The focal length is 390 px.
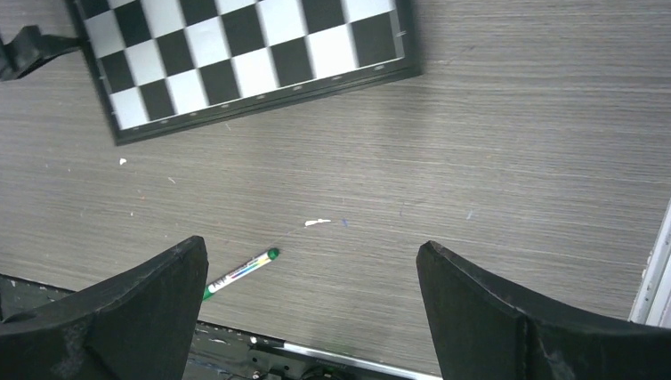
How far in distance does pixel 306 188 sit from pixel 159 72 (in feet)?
0.59

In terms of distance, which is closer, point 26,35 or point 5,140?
point 26,35

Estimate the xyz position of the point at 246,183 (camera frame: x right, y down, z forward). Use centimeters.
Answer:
(-9.2, -0.6, 39.3)

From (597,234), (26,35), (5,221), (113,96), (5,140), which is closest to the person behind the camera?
(26,35)

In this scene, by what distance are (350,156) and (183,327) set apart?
0.26 m

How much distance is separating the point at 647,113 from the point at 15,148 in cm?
65.0

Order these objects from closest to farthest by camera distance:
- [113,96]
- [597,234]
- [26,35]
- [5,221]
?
[26,35] → [597,234] → [113,96] → [5,221]

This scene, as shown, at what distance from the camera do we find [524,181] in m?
0.33

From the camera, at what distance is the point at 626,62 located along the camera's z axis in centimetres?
28.8

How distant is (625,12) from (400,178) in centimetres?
19.9

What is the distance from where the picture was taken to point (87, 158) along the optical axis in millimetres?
435

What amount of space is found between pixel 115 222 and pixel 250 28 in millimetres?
289

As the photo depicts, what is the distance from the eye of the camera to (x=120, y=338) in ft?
0.27

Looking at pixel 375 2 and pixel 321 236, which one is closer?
pixel 375 2

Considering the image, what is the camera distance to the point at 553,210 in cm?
32.8

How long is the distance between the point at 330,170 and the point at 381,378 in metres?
0.23

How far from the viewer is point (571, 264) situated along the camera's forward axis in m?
0.34

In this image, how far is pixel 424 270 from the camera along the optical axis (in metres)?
0.14

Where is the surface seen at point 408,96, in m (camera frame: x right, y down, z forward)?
(0.061, -0.079, 0.331)

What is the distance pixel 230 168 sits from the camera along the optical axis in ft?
1.29

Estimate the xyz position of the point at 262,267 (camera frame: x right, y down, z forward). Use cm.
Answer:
(-8.1, 8.5, 41.7)

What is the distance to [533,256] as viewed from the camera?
1.126 feet

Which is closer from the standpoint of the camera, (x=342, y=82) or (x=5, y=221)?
(x=342, y=82)
